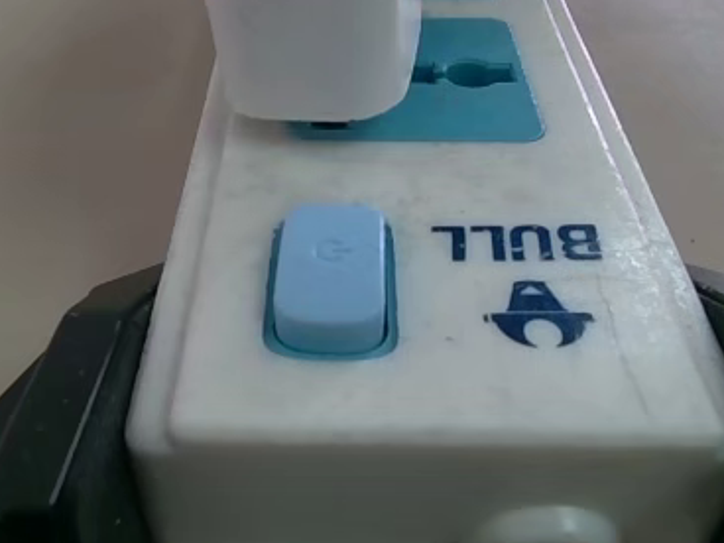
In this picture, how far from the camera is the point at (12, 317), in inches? 4.5 inches
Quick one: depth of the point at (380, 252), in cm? 8.1 centimetres
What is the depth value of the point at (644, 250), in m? 0.087 metres
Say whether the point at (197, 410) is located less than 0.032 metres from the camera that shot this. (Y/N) N
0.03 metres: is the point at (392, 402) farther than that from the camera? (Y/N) Y
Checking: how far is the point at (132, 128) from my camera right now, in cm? 15.0 centimetres
